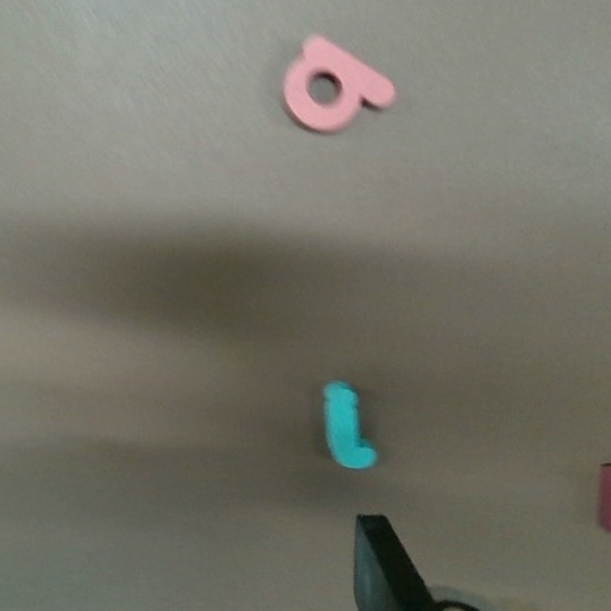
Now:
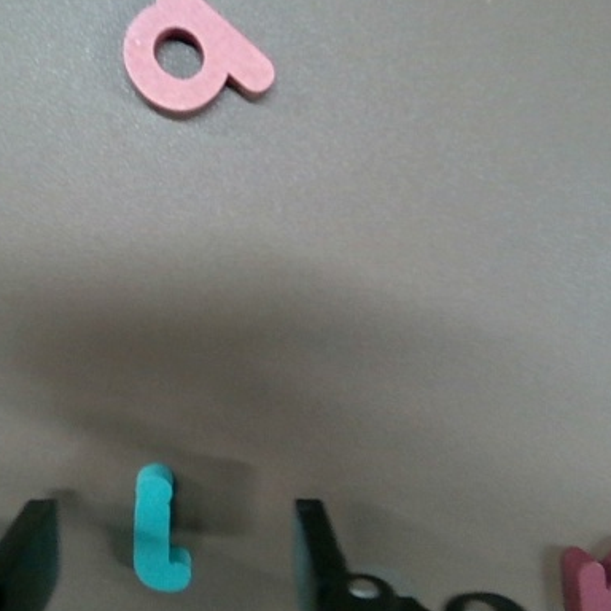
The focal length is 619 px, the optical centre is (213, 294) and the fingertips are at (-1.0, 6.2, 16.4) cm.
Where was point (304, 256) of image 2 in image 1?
[427, 217]
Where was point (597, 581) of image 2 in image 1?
out of view
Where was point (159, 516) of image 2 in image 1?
[346, 415]
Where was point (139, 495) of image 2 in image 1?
[330, 402]
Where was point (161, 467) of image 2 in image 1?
[344, 383]
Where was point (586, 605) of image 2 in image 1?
out of view
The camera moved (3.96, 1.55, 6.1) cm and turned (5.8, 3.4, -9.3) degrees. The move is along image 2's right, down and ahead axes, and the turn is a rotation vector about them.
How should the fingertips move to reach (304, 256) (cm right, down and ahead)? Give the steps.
Same point in image 1: (427, 217)
Lens distortion: small
Corrected for the turn = (427, 217) rotated by (-5.8, -3.4, 9.3) degrees = (390, 312)
Disparity in x = 390 - 304 = 86 px
Pixels from centre = 390 - 213 = 177 px
Depth = (focal length × move right - pixels from centre × move ahead) / disparity = (619 × 3.96 - 177 × 6.1) / 86 = (2451.24 - 1079.7) / 86 = 1371.54 / 86 = 15.9 cm
Right of the camera = (x - centre x) × depth / focal length = (304 - 213) × 15.9 / 619 = 2.3 cm
Down from the camera = (y - centre y) × depth / focal length = (256 - 294) × 15.9 / 619 = -1.0 cm
Offset = (right, down, depth) - fingertips = (2.3, -1.0, 15.9) - (-1.0, 6.2, 16.4) = (3.3, -7.2, -0.5) cm
If I closed now, would that point be between the fingertips? no
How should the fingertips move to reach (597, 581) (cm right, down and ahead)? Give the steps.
Same point in image 1: out of view, so can't triangulate
Depth ≈ 16.9 cm
Right of the camera = (x - centre x) × depth / focal length = (597 - 213) × 16.9 / 619 = 10.5 cm
Down from the camera = (y - centre y) × depth / focal length = (581 - 294) × 16.9 / 619 = 7.8 cm
Offset = (right, down, depth) - fingertips = (10.5, 7.8, 16.9) - (-1.0, 6.2, 16.4) = (11.5, 1.6, 0.5) cm
If I closed now, would that point be between the fingertips? no
